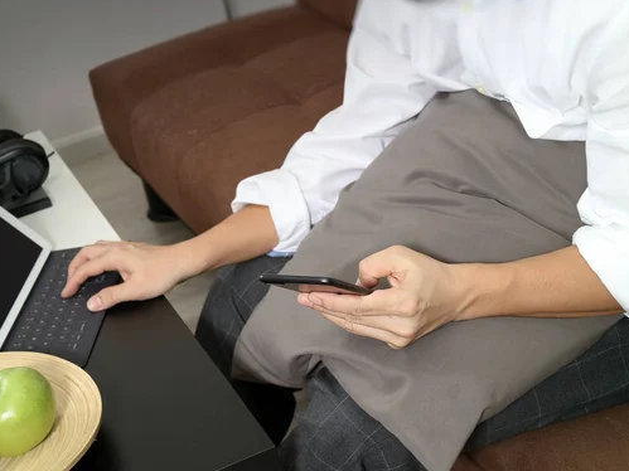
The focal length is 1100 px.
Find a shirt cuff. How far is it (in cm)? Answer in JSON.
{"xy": [279, 205], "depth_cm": 144.8}
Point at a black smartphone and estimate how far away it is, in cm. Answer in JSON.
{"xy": [314, 283], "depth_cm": 114.5}
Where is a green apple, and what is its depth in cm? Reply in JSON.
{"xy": [13, 411], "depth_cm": 109.6}
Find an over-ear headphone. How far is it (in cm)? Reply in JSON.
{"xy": [8, 164], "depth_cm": 156.0}
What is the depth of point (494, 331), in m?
1.204
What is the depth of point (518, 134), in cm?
129.2
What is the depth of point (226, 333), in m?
1.447
